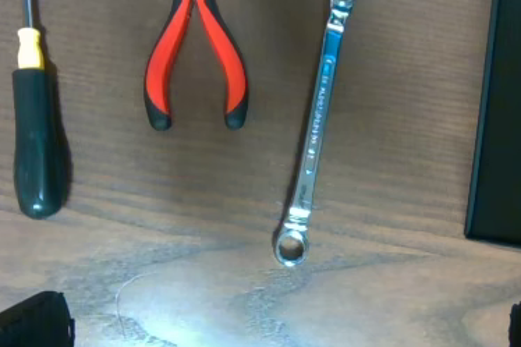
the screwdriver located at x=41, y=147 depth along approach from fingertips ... 13.2 centimetres.
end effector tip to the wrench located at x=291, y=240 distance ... 15.6 centimetres.
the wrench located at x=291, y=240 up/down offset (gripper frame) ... Down: 7.8 centimetres.
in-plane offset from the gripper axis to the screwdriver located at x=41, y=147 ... Left: 12.4 centimetres and down: 2.0 centimetres.
